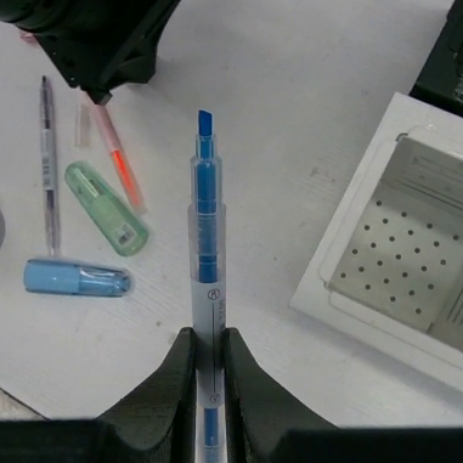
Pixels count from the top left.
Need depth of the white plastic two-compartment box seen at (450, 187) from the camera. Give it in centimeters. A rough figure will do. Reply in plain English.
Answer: The z-distance from the camera to the white plastic two-compartment box seen at (450, 187) is 25 centimeters.
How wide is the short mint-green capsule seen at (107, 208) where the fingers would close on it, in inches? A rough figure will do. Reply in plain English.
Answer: Side to side, the width of the short mint-green capsule seen at (107, 208) is about 1 inch.
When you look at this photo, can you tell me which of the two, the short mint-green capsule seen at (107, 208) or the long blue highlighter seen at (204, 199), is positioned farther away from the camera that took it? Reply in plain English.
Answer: Comparing the long blue highlighter seen at (204, 199) and the short mint-green capsule seen at (107, 208), the more distant object is the short mint-green capsule.
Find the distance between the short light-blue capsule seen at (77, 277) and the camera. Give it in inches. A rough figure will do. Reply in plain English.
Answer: From the viewpoint of this photo, the short light-blue capsule seen at (77, 277) is 14 inches away.
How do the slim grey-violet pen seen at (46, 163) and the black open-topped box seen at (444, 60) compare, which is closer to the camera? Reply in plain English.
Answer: Comparing how far the slim grey-violet pen seen at (46, 163) and the black open-topped box seen at (444, 60) are from the camera, the nearer is the black open-topped box.
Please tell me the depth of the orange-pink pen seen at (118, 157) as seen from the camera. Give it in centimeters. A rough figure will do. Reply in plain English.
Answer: Relative to the camera, the orange-pink pen seen at (118, 157) sits at a depth of 36 centimeters.
